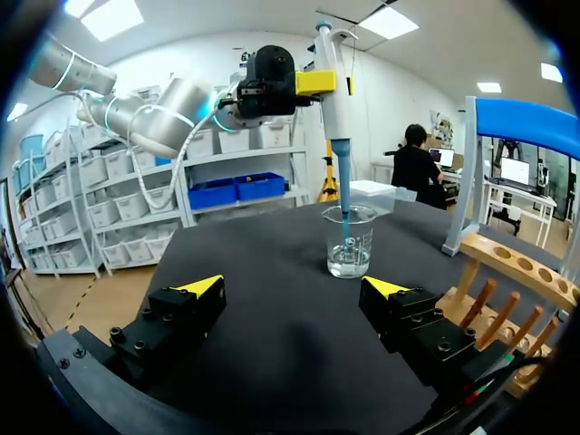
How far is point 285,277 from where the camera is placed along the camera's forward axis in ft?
0.808

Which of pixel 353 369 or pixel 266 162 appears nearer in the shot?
pixel 353 369

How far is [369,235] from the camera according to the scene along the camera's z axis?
21.4cm

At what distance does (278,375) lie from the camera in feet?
0.367

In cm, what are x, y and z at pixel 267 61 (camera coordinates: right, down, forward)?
(-3.5, -20.5, 20.0)

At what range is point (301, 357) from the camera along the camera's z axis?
0.129m

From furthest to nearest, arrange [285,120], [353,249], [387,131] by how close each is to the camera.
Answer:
[387,131] → [285,120] → [353,249]

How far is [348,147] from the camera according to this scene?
183 millimetres

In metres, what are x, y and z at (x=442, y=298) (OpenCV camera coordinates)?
(0.159, 0.093, 0.142)

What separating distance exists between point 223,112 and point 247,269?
270mm

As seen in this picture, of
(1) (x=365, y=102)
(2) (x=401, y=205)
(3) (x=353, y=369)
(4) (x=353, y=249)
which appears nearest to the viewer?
(3) (x=353, y=369)

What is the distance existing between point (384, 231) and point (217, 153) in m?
1.606

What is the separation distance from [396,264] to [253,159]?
2.058 meters

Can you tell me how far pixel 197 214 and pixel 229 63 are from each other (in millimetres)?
1754

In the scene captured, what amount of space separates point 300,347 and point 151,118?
16.05 inches

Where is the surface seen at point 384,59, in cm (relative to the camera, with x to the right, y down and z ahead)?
(158.9, -266.3, 225.6)

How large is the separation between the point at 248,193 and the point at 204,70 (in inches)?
62.81

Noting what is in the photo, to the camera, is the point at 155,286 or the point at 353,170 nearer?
the point at 155,286

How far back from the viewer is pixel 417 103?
8.950 feet

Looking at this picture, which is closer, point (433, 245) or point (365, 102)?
point (433, 245)

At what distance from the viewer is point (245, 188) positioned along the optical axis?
5.055 feet

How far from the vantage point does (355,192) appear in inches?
17.00

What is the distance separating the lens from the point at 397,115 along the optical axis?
2.616 m
